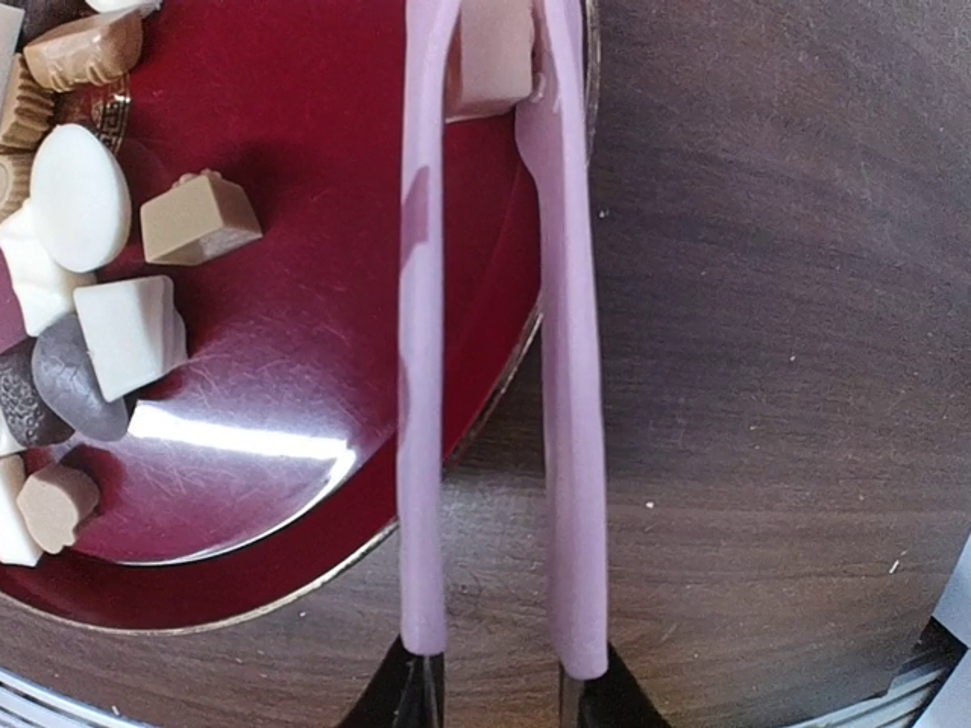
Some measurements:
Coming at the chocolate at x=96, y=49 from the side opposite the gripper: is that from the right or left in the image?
left
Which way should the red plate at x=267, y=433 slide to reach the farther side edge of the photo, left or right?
right
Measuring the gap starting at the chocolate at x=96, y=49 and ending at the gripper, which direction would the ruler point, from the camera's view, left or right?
right
